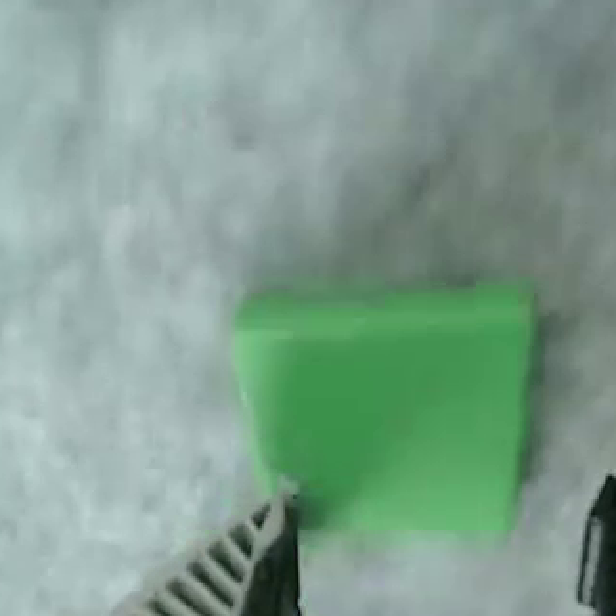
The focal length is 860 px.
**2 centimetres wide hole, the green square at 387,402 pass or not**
no

